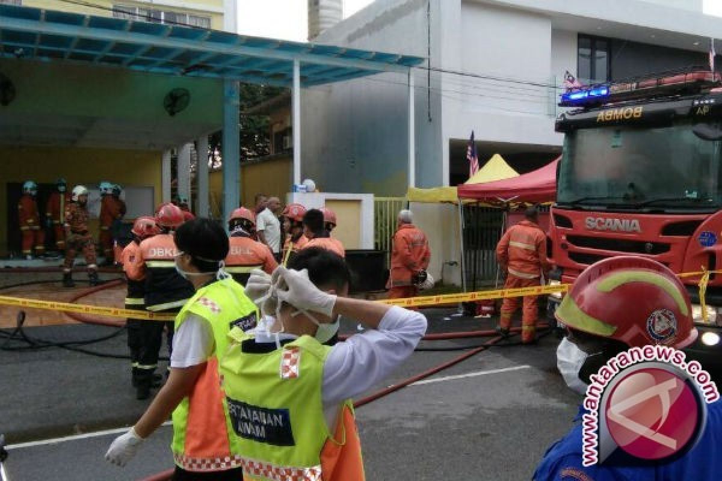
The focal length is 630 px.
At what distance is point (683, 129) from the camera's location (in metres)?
6.07

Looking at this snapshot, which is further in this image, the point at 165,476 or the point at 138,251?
the point at 138,251

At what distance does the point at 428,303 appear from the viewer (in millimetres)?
6602

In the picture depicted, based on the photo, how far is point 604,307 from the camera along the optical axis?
1.40 metres

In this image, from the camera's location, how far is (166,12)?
19.2 m

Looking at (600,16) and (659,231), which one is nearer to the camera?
(659,231)

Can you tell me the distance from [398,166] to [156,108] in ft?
19.4

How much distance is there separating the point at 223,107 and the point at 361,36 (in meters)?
4.15

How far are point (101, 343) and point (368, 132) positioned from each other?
32.1 feet

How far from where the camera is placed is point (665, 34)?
17594 mm

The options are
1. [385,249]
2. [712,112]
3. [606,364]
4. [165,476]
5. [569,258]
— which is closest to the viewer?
[606,364]

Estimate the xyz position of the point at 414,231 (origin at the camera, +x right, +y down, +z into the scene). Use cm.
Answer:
(81, -13, 950)

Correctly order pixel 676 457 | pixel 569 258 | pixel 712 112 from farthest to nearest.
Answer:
1. pixel 569 258
2. pixel 712 112
3. pixel 676 457

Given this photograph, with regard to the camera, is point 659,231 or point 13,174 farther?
point 13,174

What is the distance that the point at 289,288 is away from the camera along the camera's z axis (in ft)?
6.00

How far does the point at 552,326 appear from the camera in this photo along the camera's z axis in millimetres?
7242

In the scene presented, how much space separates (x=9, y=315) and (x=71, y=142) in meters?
9.12

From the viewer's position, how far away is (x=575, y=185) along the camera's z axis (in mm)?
7031

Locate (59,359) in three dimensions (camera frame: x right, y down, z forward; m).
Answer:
(-3.59, 1.42, 7.57)

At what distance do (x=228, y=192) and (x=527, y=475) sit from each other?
42.2 feet

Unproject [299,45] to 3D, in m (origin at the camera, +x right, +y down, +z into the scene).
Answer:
(-1.20, -3.80, 12.39)

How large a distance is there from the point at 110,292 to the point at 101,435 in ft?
24.0

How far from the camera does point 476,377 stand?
22.2 ft
